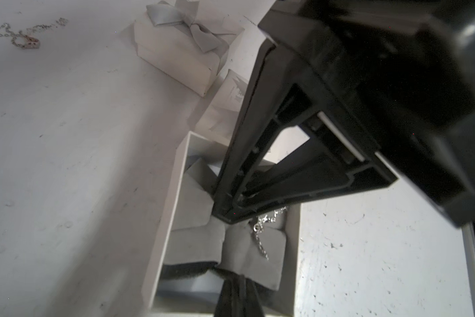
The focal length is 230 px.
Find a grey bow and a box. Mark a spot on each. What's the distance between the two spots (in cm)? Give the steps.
Grey bow: at (176, 15), depth ≈ 18.9 cm
Box: at (168, 47), depth ≈ 18.9 cm
Difference across the image ≈ 2.6 cm
Depth difference = 18.9 − 18.9 = 0.0 cm
Distance = √(difference across the image² + depth difference²) = √(2.6² + 0.0²) = 2.6 cm
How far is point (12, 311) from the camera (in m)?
0.115
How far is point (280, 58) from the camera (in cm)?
7.2
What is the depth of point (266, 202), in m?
0.108
